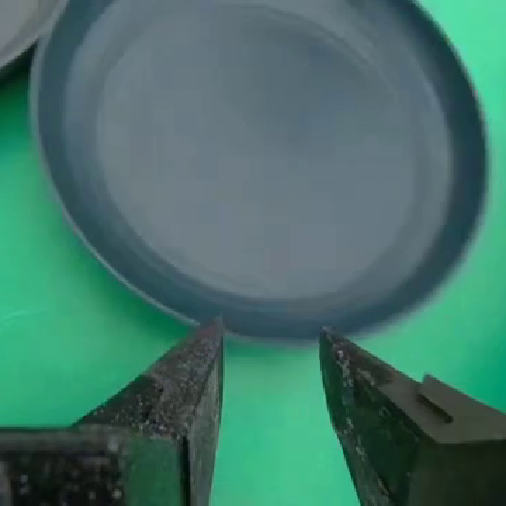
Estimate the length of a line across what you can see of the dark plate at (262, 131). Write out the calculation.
Physical size ≈ 18.4 cm
Edges: (48, 170), (485, 170)
Apparent size = 485 − 48 = 437 px
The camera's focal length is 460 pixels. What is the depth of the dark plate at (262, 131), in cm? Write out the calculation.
Depth = focal length × physical size ÷ apparent size = 460 × 18.4 ÷ 437 = 19.4 cm
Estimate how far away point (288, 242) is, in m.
0.20
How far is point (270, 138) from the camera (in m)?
0.21
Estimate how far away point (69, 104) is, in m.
0.18
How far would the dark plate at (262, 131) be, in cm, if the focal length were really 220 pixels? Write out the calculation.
Depth = focal length × physical size ÷ apparent size = 220 × 18.4 ÷ 437 = 9.3 cm
